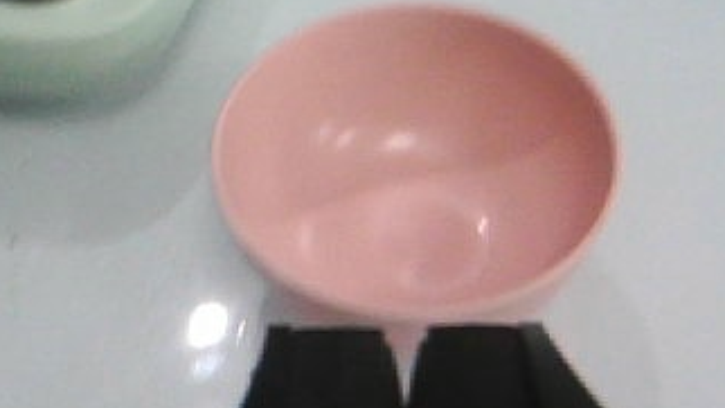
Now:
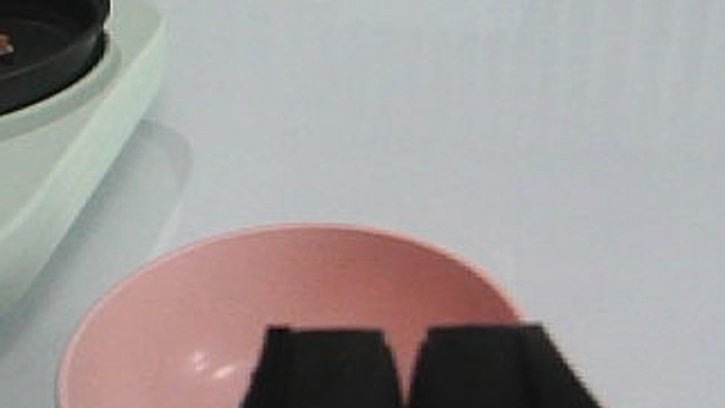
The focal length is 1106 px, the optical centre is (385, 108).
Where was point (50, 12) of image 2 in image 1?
out of view
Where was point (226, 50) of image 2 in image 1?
out of view
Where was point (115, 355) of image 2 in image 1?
[257, 123]
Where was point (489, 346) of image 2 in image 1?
on the gripper
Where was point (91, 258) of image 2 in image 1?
out of view
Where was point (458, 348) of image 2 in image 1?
on the gripper
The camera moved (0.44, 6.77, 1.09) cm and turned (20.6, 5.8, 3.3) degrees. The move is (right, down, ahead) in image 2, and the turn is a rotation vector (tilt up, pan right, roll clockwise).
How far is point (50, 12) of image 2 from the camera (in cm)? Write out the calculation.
In image 1: out of view, so can't triangulate
Depth ≈ 54.0 cm
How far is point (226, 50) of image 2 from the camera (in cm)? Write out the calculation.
In image 1: out of view, so can't triangulate
Depth ≈ 65.8 cm
